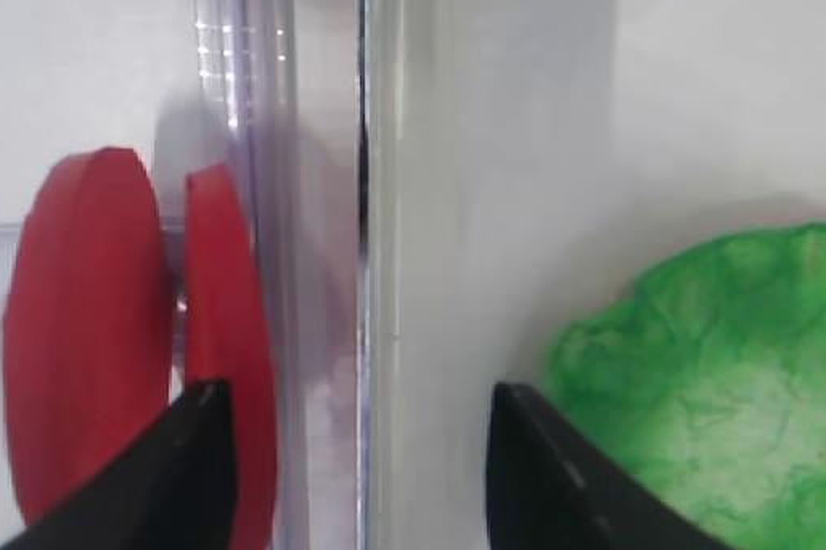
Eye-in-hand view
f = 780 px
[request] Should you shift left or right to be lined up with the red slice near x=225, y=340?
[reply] Left
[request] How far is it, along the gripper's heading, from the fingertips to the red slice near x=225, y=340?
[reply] 0.006 m
